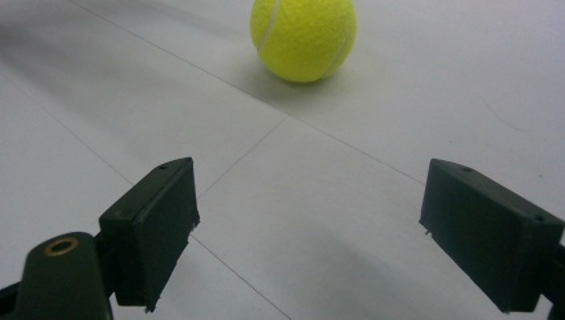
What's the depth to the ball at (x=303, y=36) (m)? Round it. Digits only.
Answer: 0.16
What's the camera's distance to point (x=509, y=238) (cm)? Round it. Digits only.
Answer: 6
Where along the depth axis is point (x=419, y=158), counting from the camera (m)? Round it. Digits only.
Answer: 0.16
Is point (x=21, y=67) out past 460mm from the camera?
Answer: No.
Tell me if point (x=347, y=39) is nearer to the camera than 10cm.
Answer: No.
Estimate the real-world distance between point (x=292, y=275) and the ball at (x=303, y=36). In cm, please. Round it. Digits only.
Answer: 12
